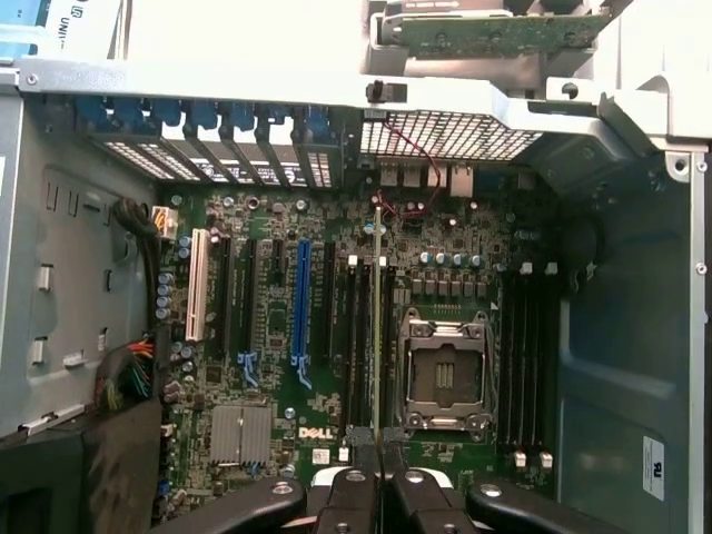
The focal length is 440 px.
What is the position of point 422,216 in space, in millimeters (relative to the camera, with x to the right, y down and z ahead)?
(55, -45, 357)

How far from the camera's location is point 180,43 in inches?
14.77

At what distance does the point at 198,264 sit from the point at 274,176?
9.0 centimetres

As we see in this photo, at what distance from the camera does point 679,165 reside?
0.214 metres

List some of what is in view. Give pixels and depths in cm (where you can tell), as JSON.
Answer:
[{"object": "ram", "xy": [378, 323]}, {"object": "processor socket", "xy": [445, 373], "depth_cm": 34.8}]

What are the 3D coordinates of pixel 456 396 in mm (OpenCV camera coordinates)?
(81, 99, 347)

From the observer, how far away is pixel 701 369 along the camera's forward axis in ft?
0.677

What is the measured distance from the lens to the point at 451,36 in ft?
1.066

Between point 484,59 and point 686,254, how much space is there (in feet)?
0.797

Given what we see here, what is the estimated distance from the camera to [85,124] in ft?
0.806

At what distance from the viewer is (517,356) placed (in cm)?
35.1

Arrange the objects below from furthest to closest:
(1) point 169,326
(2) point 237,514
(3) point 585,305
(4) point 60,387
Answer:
(1) point 169,326 → (3) point 585,305 → (4) point 60,387 → (2) point 237,514

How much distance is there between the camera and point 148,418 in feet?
0.986

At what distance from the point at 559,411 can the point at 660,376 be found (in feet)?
0.392

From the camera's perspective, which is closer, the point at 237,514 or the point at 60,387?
the point at 237,514

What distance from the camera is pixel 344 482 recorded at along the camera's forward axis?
0.095 m

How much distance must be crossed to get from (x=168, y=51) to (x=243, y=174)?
151 millimetres

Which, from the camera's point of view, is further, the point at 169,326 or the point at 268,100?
the point at 169,326
